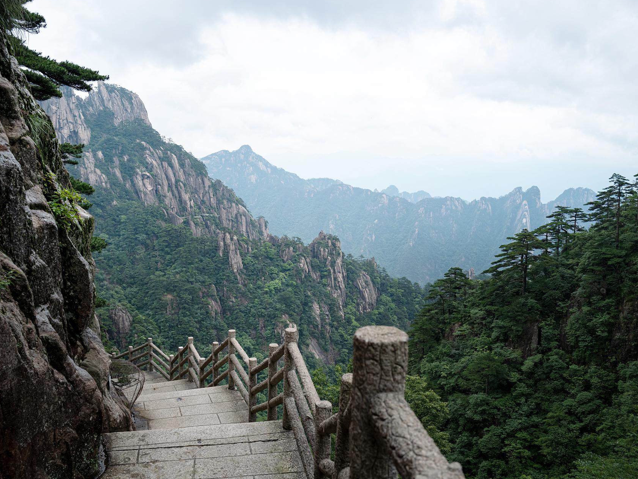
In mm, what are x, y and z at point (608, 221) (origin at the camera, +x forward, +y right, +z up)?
(22064, 15247, 919)

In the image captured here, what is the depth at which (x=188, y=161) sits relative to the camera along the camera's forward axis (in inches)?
3077

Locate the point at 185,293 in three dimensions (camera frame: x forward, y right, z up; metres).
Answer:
(43.33, -14.99, -6.01)

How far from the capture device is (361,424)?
1731mm

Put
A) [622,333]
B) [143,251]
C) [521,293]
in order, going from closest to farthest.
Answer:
[622,333], [521,293], [143,251]

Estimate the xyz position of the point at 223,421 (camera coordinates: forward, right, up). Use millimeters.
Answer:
(5513, -1364, -2566)

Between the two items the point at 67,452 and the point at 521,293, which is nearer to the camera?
the point at 67,452

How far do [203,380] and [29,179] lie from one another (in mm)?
5406

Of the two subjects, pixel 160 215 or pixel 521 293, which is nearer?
pixel 521 293

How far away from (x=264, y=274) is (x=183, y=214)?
18.7 m

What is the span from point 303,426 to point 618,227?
22.3 m

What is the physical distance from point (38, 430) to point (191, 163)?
80865mm

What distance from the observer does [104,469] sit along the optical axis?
3200 mm

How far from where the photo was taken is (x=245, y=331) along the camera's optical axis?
151ft

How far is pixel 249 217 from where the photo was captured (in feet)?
257

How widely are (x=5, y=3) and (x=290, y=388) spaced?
5109mm

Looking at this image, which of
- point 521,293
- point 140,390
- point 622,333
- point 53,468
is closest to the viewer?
point 53,468

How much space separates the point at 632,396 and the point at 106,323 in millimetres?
32042

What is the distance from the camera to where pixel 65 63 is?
8.33 metres

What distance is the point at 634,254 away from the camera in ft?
59.9

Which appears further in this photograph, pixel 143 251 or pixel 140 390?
pixel 143 251

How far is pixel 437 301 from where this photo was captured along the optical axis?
93.8 ft

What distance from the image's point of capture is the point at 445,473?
122 cm
